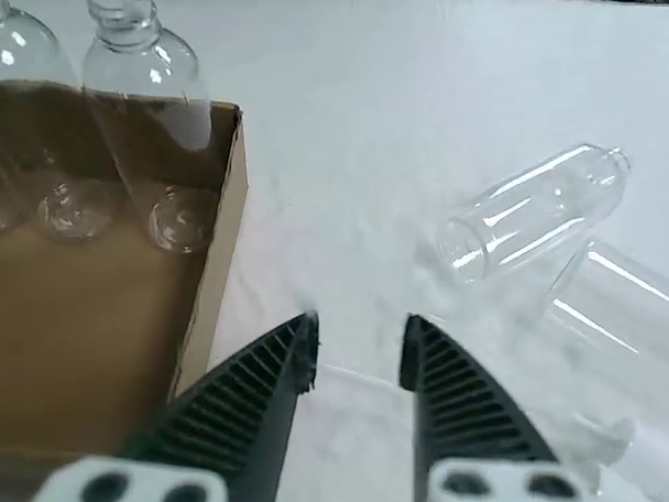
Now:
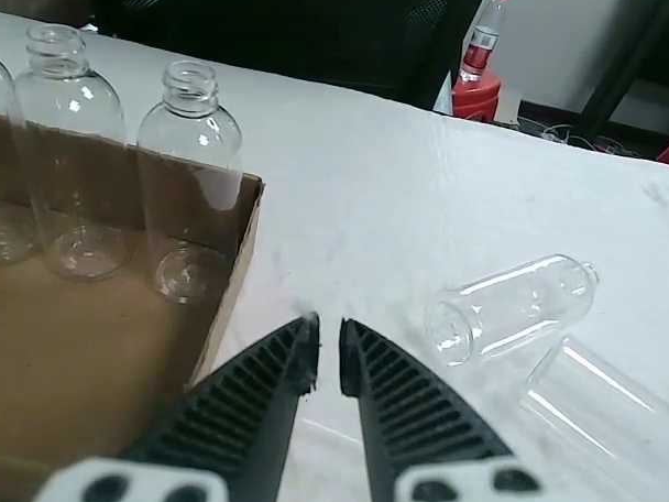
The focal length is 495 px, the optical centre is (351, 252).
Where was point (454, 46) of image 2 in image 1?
out of view
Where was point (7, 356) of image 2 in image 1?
[11, 330]
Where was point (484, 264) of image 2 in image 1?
[501, 164]
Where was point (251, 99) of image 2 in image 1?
[225, 3]
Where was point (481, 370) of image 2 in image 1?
[500, 283]
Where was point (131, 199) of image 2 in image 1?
[104, 147]
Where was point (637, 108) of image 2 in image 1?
out of view
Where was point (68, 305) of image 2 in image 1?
[63, 269]
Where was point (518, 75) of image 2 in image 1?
out of view
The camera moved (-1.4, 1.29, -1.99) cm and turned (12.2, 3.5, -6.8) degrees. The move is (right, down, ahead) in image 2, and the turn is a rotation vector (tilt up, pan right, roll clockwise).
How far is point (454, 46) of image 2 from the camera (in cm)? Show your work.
Match in image 1: out of view, so can't triangulate
Depth by eye ≈ 60.6 cm
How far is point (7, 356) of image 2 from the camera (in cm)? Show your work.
Match in image 1: (11, 330)
Lens distortion: small
With the camera's turn undone = (11, 330) rotated by (-12.2, -3.5, 6.8) degrees = (-69, 402)
Shift in x = -69 − 7 = -76 px
Pixels from centre = -69 − 351 = -420 px
Depth = (focal length × move right − pixels from centre × move ahead) / shift = (495 × (-1.4) − (-420) × (-1.99)) / (-76) = (-693 − 835.8) / (-76) = -1528.8 / (-76) = 20.1 cm
